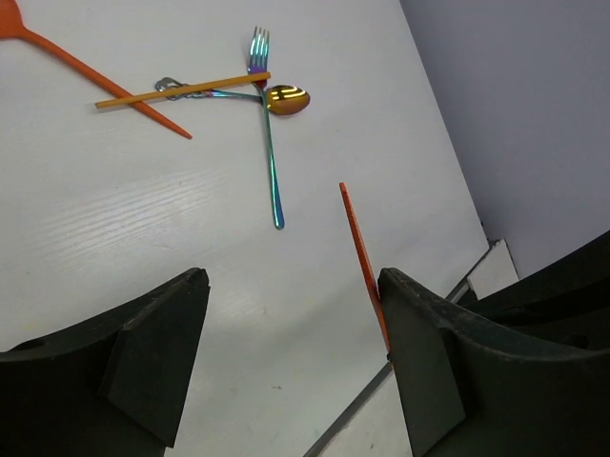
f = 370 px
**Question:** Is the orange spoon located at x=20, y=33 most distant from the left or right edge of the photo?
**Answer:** Right.

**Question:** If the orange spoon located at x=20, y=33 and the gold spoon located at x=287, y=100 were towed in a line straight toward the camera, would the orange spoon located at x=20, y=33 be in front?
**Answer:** Yes.

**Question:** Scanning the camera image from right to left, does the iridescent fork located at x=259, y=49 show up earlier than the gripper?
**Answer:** No.

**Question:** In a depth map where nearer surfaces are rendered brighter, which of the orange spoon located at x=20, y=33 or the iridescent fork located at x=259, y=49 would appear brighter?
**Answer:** The orange spoon.

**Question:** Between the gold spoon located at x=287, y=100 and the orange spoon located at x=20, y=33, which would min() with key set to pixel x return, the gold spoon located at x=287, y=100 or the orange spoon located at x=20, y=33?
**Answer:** The orange spoon.

